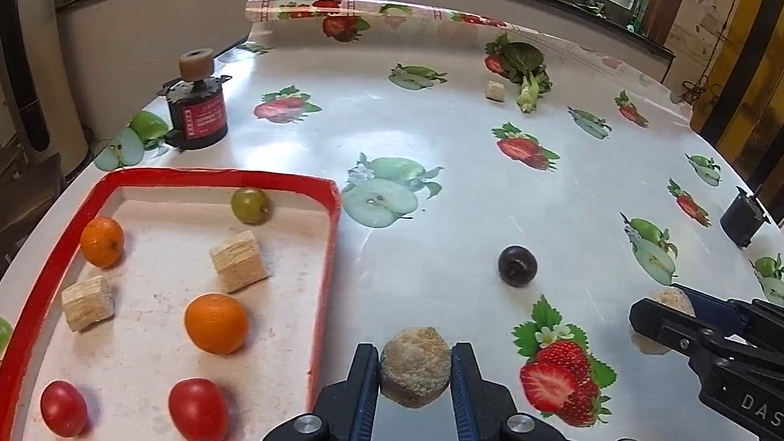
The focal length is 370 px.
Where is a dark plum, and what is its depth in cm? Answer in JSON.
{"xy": [517, 264], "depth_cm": 23.6}
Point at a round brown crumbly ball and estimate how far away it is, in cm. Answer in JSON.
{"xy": [415, 367], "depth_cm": 11.2}
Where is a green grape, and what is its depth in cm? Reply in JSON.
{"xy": [250, 205], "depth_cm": 23.1}
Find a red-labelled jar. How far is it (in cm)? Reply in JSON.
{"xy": [197, 112], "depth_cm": 26.9}
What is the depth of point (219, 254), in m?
0.19
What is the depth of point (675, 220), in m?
0.36
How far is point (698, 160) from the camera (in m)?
0.50
